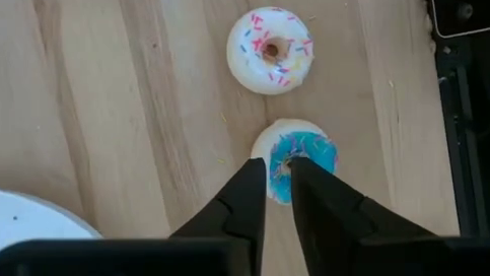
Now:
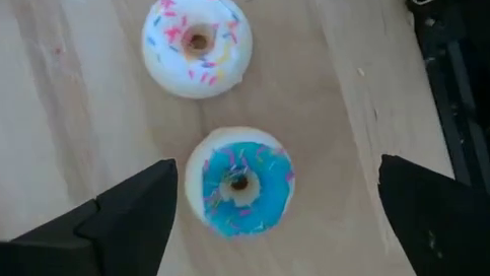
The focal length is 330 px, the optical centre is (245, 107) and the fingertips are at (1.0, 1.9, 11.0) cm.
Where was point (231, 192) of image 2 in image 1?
[287, 168]
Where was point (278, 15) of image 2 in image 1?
[333, 33]
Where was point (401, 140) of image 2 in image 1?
[414, 139]
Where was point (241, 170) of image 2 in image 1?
[298, 153]
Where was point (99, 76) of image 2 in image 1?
[188, 71]
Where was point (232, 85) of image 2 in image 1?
[295, 86]
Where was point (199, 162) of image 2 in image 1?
[267, 145]
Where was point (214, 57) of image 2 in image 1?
[288, 65]
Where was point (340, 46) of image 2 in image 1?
[377, 62]
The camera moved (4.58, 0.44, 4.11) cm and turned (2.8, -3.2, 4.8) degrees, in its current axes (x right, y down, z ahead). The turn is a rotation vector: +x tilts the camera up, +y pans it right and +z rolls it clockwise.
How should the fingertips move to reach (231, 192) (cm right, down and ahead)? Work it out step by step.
Match in image 1: (287, 168)
Lens distortion: small
With the camera's turn undone = (287, 168) rotated by (-2.8, 3.2, -4.8) degrees = (312, 181)
Shift in x = 312 - 231 = 81 px
Pixels from centre = 312 - 245 = 67 px
Depth = (focal length · move right - pixels from centre · move ahead) / shift = (330 · 4.58 - 67 · 4.11) / 81 = (1511.4 - 275.37) / 81 = 1236.03 / 81 = 15.3 cm
Right of the camera = (x - centre x) · depth / focal length = (231 - 245) · 15.3 / 330 = -0.6 cm
Down from the camera = (y - centre y) · depth / focal length = (192 - 107) · 15.3 / 330 = 3.9 cm
Offset = (right, down, depth) - fingertips = (-0.6, 3.9, 15.3) - (1.0, 1.9, 11.0) = (-1.6, 2.0, 4.3) cm
Would the fingertips close on that exact spot? no
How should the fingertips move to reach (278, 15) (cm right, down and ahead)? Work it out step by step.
Match in image 1: (333, 33)
Lens distortion: small
With the camera's turn undone = (333, 33) rotated by (-2.8, 3.2, -4.8) degrees = (346, 41)
Shift in x = 346 - 278 = 68 px
Pixels from centre = 346 - 245 = 101 px
Depth = (focal length · move right - pixels from centre · move ahead) / shift = (330 · 4.58 - 101 · 4.11) / 68 = (1511.4 - 415.11) / 68 = 1096.29 / 68 = 16.1 cm
Right of the camera = (x - centre x) · depth / focal length = (278 - 245) · 16.1 / 330 = 1.6 cm
Down from the camera = (y - centre y) · depth / focal length = (15 - 107) · 16.1 / 330 = -4.5 cm
Offset = (right, down, depth) - fingertips = (1.6, -4.5, 16.1) - (1.0, 1.9, 11.0) = (0.6, -6.4, 5.1) cm
Would the fingertips close on that exact spot? no
